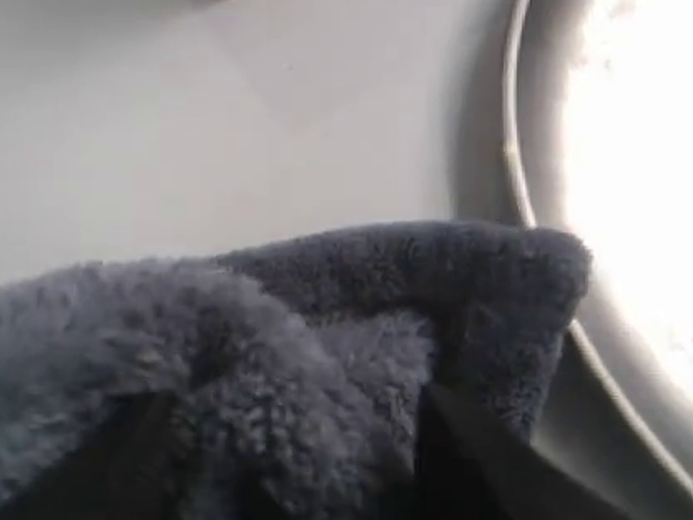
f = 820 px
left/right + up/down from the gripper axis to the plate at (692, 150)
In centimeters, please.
10.3 centimeters right, then 2.4 centimeters up.
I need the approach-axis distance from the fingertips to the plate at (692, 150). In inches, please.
4.4 inches.
